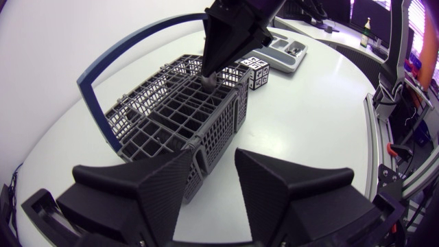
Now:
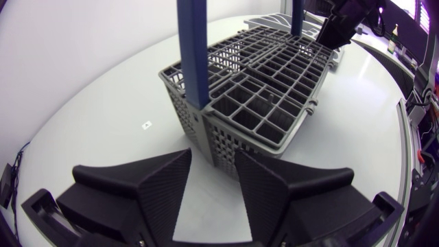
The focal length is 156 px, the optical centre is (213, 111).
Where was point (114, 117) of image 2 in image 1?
[93, 138]
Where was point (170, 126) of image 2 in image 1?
hidden
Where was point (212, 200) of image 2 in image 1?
hidden
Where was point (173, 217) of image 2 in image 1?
on the gripper
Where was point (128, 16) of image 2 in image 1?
[100, 42]
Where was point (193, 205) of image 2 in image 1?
hidden
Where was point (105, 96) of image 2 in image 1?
[85, 119]
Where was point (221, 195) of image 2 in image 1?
hidden
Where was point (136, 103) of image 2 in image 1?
hidden
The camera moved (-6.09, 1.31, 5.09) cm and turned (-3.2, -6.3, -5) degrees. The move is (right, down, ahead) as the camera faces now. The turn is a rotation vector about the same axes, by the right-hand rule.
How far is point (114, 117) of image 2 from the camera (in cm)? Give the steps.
Match in image 1: (93, 138)
Lens distortion: too large to triangulate
Depth ≈ 29.5 cm
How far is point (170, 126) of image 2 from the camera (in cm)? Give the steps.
Match in image 1: hidden, so can't triangulate
Depth ≈ 26.5 cm
